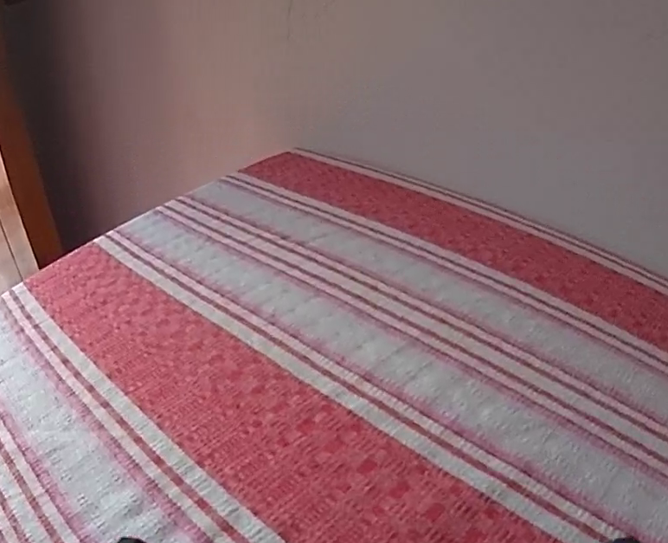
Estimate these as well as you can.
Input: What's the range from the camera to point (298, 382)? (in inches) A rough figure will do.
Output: 7 in.
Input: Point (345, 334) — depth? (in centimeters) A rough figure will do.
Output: 20 cm.
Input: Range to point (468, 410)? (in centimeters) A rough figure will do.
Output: 16 cm.
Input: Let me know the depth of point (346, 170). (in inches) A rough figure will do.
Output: 13 in.
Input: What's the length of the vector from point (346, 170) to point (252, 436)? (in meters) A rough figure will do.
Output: 0.22 m.
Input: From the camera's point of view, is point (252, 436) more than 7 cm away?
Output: Yep.
